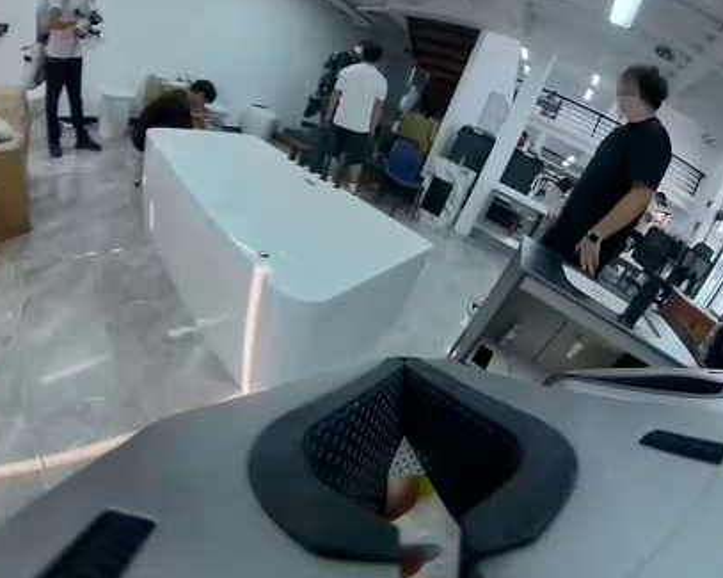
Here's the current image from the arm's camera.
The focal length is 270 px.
> Checking: how far is the surface at column 535, row 219 from my camera right now? Tell me briefly.
Somewhere near 285 cm.
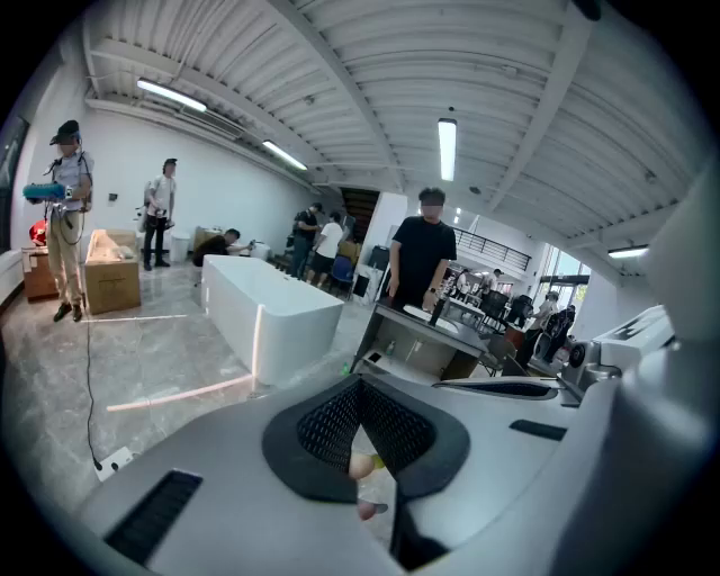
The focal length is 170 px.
> Checking: how far is the surface at column 217, row 246 from my camera right now? Tell me briefly.
Somewhere near 227 cm.
